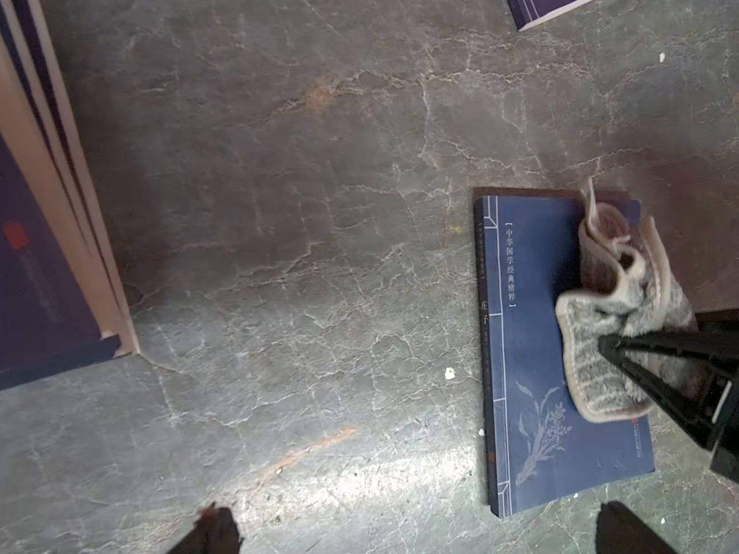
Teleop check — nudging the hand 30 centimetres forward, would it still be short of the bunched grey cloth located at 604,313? no
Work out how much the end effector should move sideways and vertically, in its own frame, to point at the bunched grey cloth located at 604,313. right by 11.7 centimetres, down by 2.2 centimetres
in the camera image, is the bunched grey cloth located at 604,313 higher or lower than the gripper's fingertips higher
